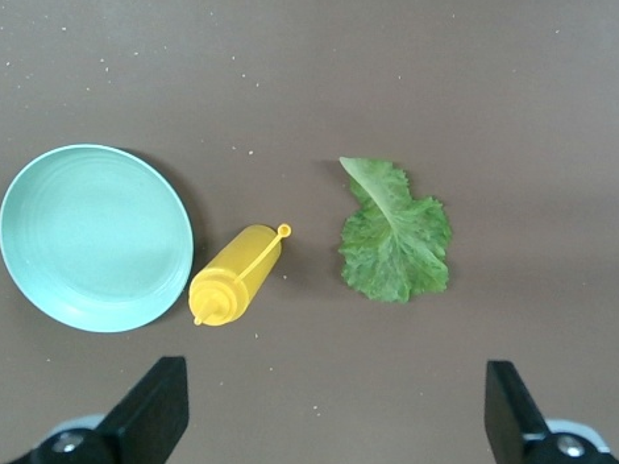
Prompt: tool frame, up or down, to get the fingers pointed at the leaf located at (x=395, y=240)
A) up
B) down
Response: B

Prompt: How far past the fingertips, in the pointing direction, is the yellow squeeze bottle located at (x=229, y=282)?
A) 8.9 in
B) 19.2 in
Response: A

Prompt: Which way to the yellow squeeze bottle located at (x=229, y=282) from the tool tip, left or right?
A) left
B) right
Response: A

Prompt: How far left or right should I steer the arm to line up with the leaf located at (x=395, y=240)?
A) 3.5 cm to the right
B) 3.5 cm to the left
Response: A

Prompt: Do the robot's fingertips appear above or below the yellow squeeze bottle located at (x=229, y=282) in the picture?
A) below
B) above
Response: A

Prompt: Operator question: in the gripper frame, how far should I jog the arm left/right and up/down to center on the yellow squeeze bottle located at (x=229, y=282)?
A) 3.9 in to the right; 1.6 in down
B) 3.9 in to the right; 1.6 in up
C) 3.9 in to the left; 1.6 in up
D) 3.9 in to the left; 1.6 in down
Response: D

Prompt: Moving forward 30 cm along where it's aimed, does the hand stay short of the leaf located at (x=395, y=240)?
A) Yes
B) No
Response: A

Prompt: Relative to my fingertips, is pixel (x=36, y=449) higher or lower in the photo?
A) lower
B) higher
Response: A

